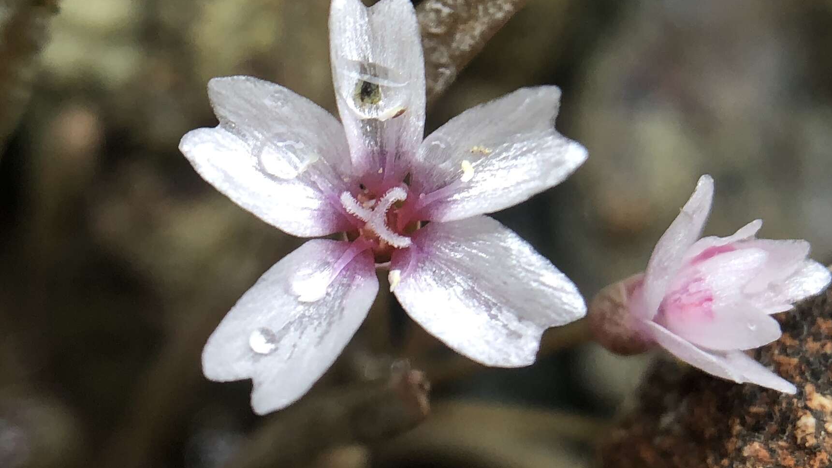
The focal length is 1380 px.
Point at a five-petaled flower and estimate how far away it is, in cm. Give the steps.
Location: (382, 208)
Opposite edges: (204, 178), (584, 157)
Span in the image = √((584 − 204)² + (178 − 157)²) = 381 px
Real span ≈ 1.1 cm
Distance from the camera = focal length × real span / span in the image = 1380 × 1.1 / 381 = 4.0 cm
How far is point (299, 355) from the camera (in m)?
0.037
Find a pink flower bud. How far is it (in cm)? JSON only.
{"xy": [709, 295], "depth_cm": 3.9}
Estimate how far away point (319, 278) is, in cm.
3.9
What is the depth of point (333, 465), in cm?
5.1
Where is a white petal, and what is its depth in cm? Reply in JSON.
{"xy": [483, 290], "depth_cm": 3.8}
